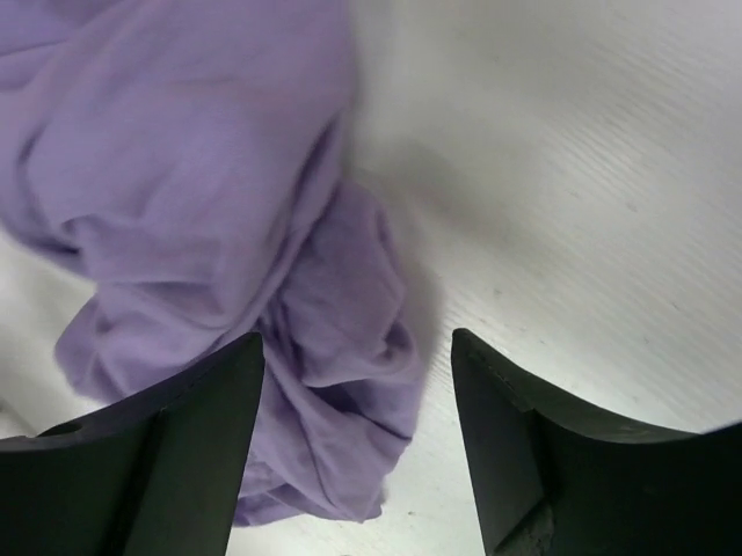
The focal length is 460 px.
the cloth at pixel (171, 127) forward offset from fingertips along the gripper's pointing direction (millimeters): 58
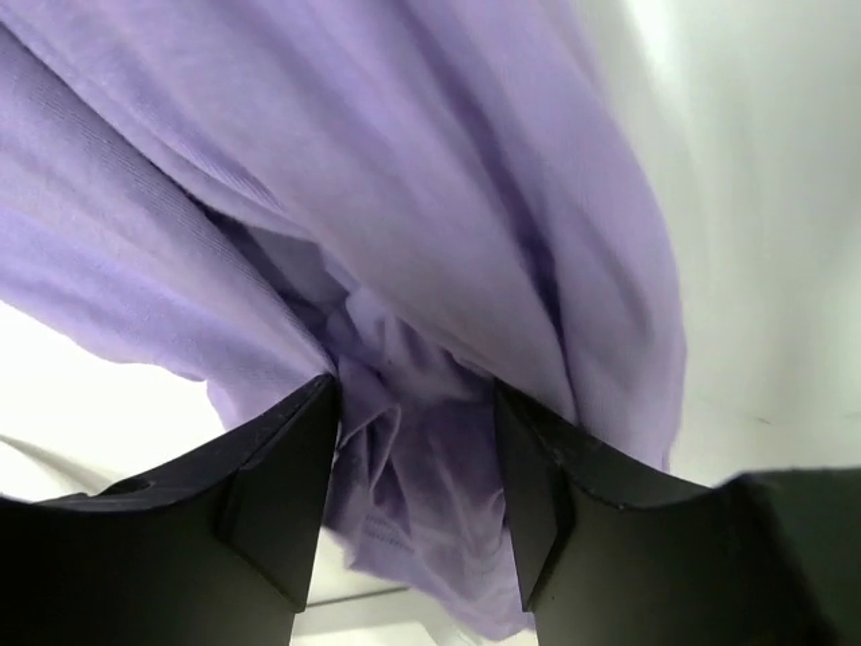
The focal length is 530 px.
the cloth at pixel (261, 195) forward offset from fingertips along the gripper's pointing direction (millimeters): 24
